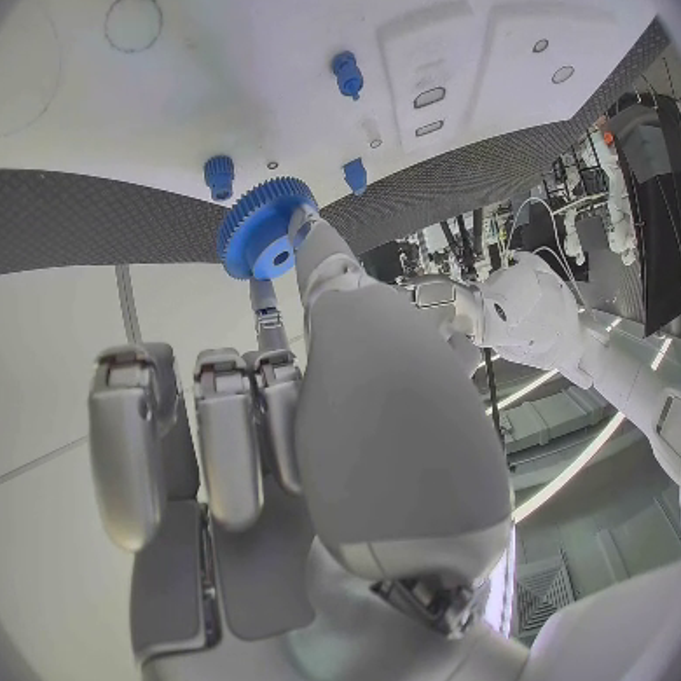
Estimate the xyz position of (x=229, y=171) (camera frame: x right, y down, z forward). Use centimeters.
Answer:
(-7.7, -9.4, 13.7)

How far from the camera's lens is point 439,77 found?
0.354ft

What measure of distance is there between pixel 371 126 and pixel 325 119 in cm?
4.1

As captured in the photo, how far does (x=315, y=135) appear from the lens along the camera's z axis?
15.0 cm

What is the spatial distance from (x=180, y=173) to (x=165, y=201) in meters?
0.04

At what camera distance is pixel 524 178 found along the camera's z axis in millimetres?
345

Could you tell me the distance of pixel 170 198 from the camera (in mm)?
153

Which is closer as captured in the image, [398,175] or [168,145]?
[168,145]

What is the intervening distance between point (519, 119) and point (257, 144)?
0.25 metres

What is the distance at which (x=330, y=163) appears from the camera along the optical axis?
0.19 meters

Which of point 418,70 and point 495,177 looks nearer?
point 418,70

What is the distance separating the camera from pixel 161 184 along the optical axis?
0.424 feet

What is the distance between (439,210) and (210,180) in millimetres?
470

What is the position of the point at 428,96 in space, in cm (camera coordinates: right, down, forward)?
(6.4, -13.6, 12.5)

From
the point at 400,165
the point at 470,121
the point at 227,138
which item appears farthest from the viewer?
the point at 400,165

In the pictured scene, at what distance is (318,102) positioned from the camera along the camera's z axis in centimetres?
11.9

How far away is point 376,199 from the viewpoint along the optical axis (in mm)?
320
